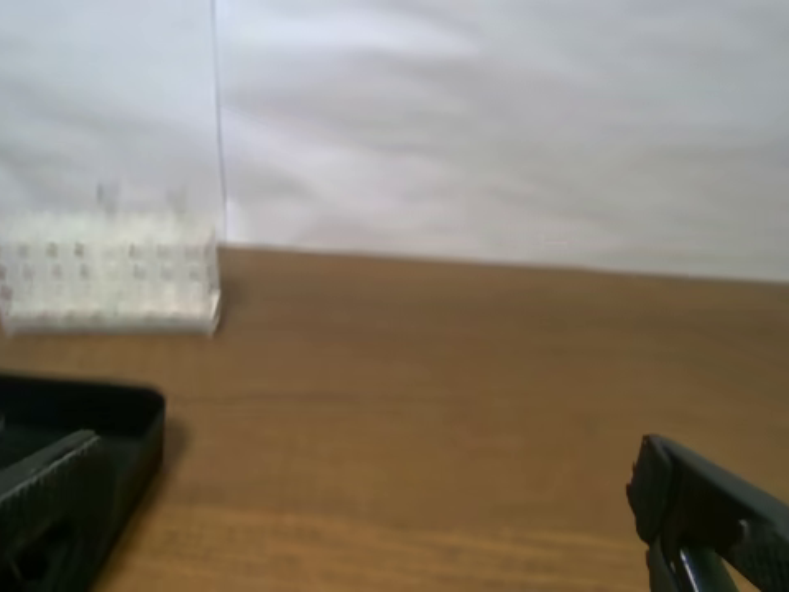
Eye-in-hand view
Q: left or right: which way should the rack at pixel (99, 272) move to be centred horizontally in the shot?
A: Right
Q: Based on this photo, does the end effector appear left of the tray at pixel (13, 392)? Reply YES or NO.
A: NO
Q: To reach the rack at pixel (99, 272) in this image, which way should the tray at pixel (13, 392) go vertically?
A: Up
